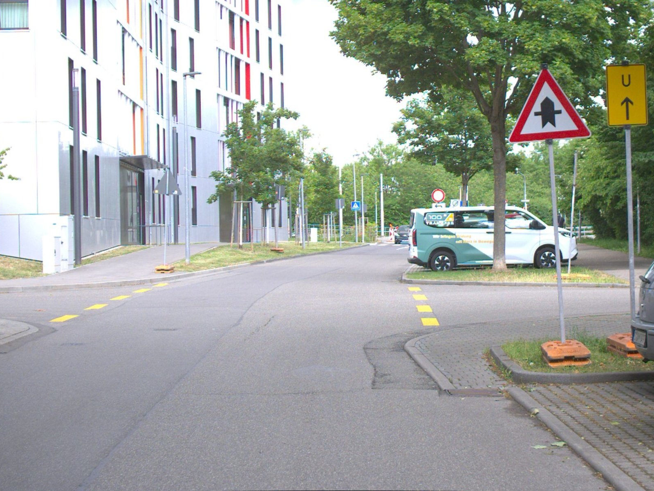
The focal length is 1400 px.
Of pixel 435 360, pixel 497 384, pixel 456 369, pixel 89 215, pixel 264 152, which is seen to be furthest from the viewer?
pixel 264 152

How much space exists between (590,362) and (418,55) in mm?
20960

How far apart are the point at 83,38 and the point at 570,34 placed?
18.7m

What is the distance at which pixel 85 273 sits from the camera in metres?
39.2

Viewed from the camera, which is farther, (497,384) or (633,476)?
(497,384)

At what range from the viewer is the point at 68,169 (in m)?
43.1

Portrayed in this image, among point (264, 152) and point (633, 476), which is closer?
point (633, 476)

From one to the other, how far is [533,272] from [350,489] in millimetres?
28418

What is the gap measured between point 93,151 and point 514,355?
98.4 ft

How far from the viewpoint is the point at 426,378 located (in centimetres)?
1419

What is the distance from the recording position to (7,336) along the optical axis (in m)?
18.7

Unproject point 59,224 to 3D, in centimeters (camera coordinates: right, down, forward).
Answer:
(-824, -66, 4311)

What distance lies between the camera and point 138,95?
58.8 m

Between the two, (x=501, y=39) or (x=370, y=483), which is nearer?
(x=370, y=483)

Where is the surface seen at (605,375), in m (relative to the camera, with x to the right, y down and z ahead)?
(2.63, 1.22, 13.21)

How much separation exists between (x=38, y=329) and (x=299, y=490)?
12.8 meters

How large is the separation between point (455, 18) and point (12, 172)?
14.7 meters

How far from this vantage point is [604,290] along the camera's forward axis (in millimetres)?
29314

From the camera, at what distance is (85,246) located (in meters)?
41.5

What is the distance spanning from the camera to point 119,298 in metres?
28.6

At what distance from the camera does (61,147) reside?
4311cm

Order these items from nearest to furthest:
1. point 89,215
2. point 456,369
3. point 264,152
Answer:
1. point 456,369
2. point 89,215
3. point 264,152

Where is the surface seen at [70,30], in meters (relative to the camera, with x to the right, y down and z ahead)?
(-7.91, -6.60, 43.24)
